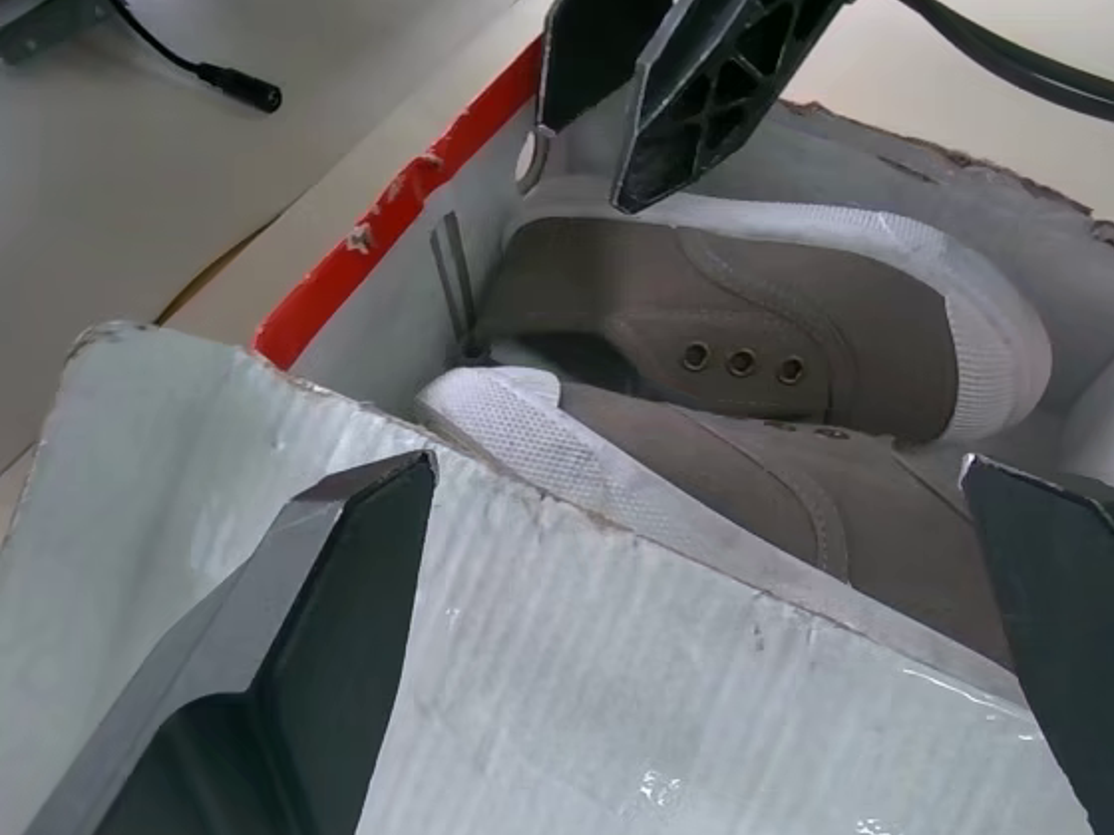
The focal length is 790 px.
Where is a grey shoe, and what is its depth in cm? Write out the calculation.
Position in the image: (741, 309)
Opposite edges: (500, 270), (1050, 349)
Apparent size = sqrt((1050 - 500)**2 + (349 - 270)**2) = 556 px
True size ~ 14.4 cm
Distance from the camera = focal length * true size / apparent size = 790 * 14.4 / 556 = 20.5 cm
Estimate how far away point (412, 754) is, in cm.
13.5
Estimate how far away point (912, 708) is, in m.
0.125
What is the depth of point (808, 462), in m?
0.175
